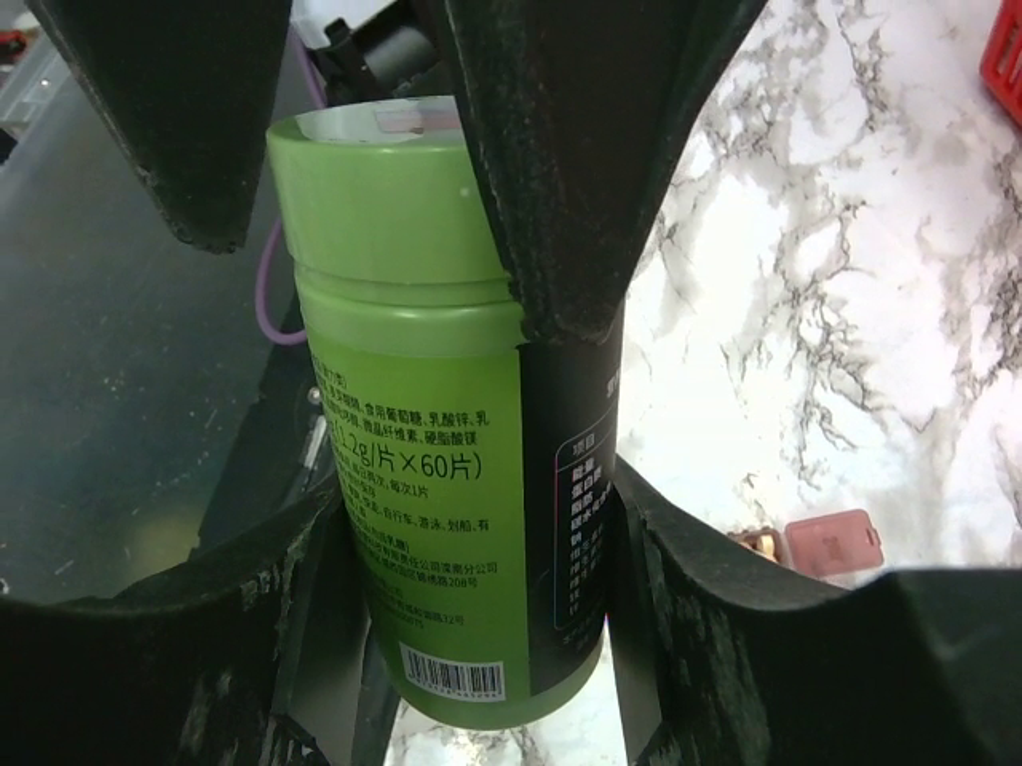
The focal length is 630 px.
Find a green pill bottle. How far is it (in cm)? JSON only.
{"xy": [473, 434], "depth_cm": 8.4}
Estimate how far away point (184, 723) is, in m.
0.062
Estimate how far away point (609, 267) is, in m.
0.066
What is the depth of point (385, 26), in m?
0.342
